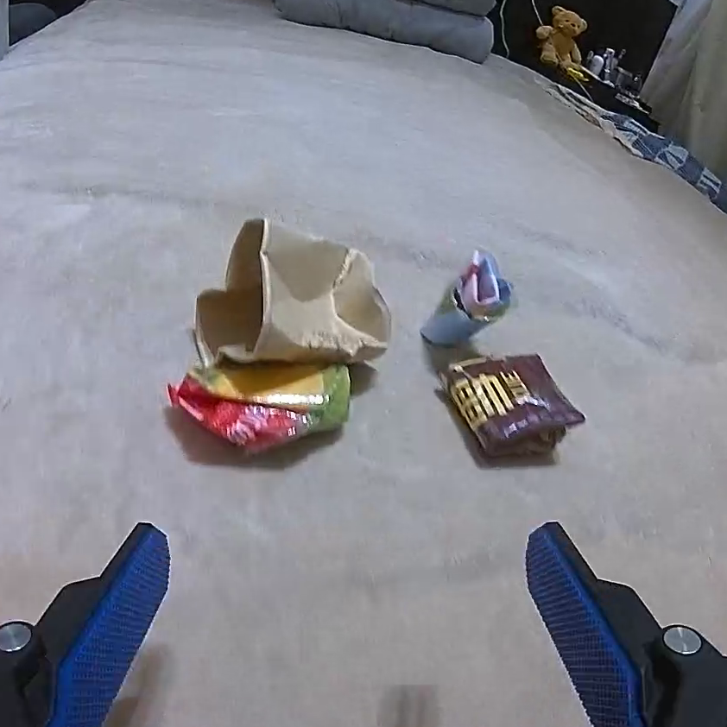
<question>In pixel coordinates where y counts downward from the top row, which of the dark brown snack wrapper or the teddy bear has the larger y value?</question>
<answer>The dark brown snack wrapper</answer>
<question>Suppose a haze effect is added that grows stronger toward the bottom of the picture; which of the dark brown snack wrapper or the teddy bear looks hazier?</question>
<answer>The dark brown snack wrapper</answer>
